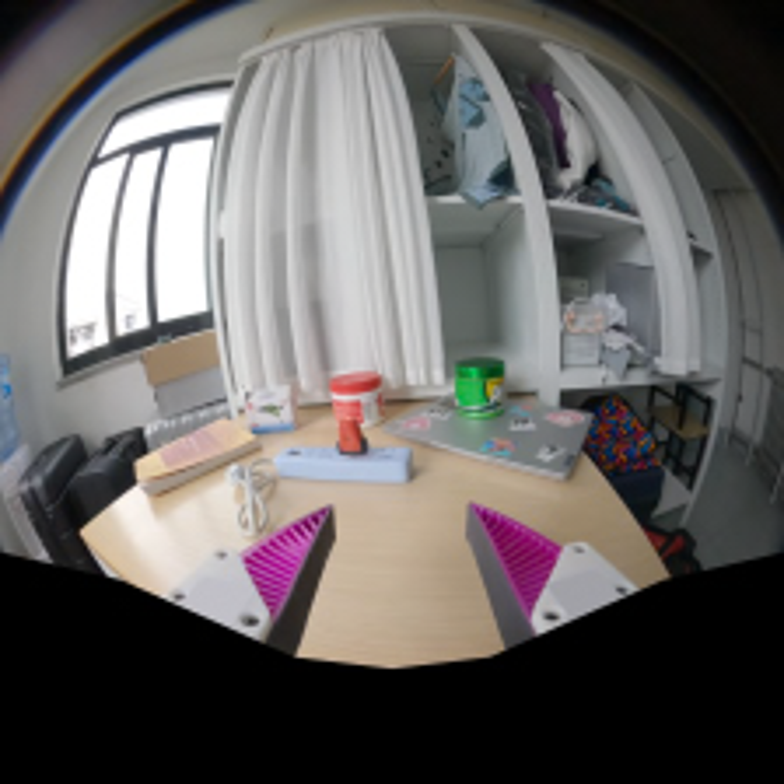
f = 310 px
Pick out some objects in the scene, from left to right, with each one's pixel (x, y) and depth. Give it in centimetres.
cardboard box: [190, 355]; 85.1 cm
yellow book: [218, 442]; 48.4 cm
white cable: [250, 477]; 33.9 cm
small white box: [267, 411]; 57.1 cm
blue power strip: [295, 463]; 39.2 cm
white curtain: [327, 229]; 60.0 cm
red plug: [351, 442]; 37.2 cm
red and white jar: [358, 397]; 54.2 cm
green canister: [477, 383]; 48.7 cm
gray laptop: [540, 439]; 39.6 cm
small white box: [575, 348]; 62.2 cm
colorful bag: [617, 439]; 68.5 cm

